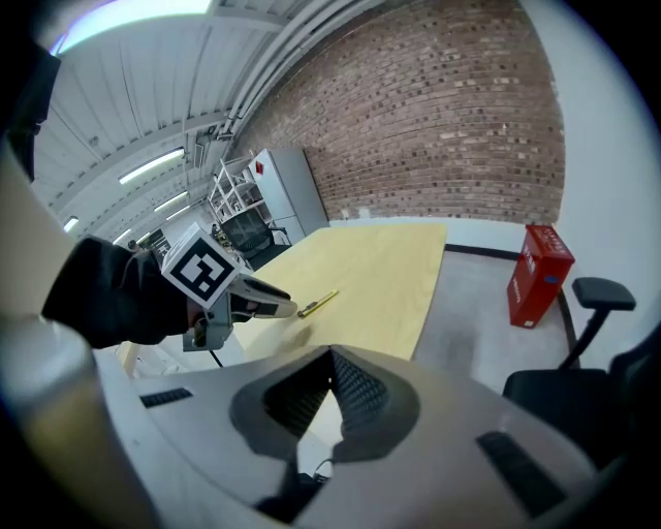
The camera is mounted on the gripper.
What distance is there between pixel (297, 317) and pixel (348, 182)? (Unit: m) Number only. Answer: 1.81
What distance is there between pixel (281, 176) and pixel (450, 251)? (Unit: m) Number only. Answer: 2.02
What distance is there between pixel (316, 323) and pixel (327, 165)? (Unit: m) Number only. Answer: 1.99
